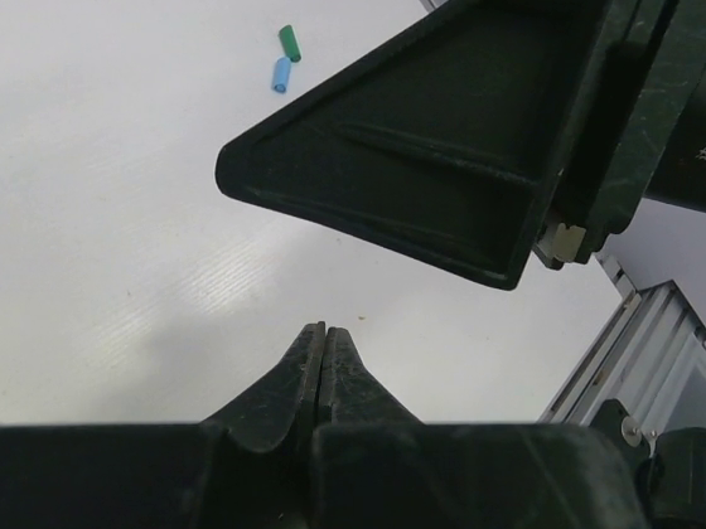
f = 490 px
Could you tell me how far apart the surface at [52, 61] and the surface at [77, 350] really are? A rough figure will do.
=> I get 8 inches.
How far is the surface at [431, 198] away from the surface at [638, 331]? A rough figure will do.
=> Straight line: 22 inches.
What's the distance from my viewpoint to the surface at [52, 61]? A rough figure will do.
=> Maybe 13 inches.
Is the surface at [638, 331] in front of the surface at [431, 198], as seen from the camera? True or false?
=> False.
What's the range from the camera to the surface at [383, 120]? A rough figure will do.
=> Maybe 5 inches.
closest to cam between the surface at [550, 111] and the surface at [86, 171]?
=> That's the surface at [550, 111].
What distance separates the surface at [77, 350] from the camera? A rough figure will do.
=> 11 inches, roughly.
